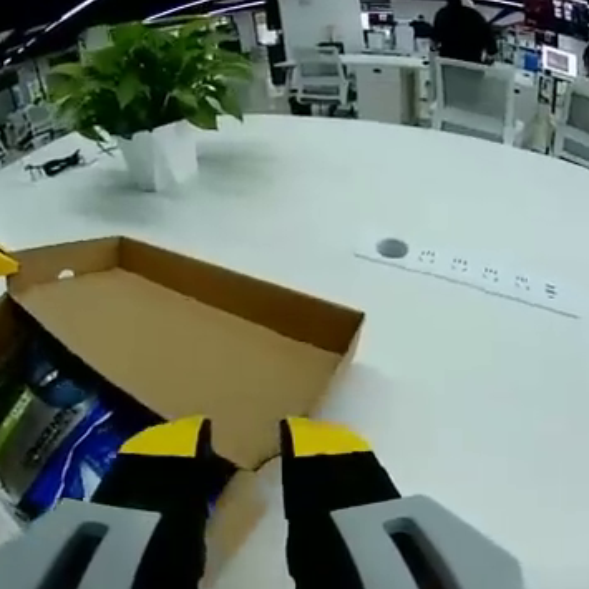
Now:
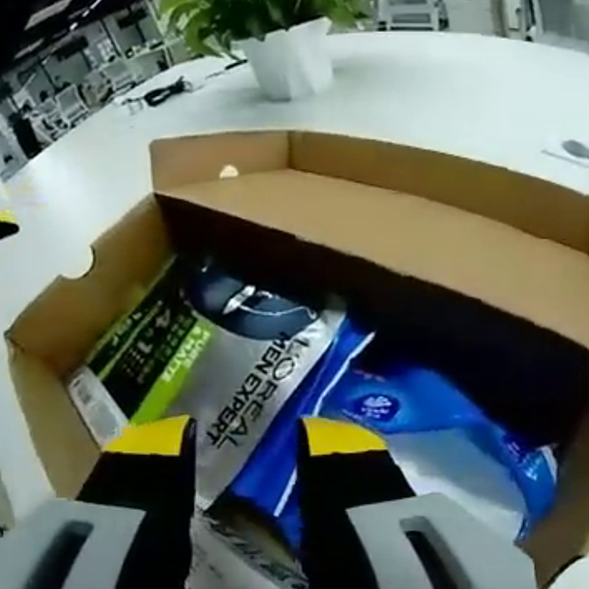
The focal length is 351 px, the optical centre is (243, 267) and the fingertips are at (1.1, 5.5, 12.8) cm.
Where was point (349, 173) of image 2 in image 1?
[158, 278]
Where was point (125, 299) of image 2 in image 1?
out of view
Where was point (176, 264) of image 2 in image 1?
[22, 343]
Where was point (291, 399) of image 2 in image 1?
[60, 446]
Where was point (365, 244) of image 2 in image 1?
[111, 357]
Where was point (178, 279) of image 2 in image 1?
[19, 357]
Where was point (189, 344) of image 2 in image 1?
[19, 404]
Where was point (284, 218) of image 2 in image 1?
[73, 330]
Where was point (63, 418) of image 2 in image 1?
out of view
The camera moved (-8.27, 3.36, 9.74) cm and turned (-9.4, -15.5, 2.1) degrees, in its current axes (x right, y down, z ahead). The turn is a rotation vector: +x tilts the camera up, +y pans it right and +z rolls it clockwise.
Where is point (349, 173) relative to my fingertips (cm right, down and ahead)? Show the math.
In image 1: (158, 278)
Lens distortion: too large to triangulate
Estimated depth ≈ 28.8 cm
Right of the camera ≈ 9.2 cm
Down from the camera ≈ -8.2 cm
Offset = (right, down, depth) - fingertips = (9.2, -8.2, 28.8) - (1.1, 5.5, 12.8) = (8.1, -13.7, 16.0) cm
Between the fingers? no
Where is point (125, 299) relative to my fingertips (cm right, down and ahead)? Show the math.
In image 1: out of view, so can't triangulate
Estimated depth ≈ 25.2 cm
Right of the camera ≈ -8.9 cm
Down from the camera ≈ 2.4 cm
Offset = (right, down, depth) - fingertips = (-8.9, 2.4, 25.2) - (1.1, 5.5, 12.8) = (-10.0, -3.1, 12.4) cm
Between the fingers? no
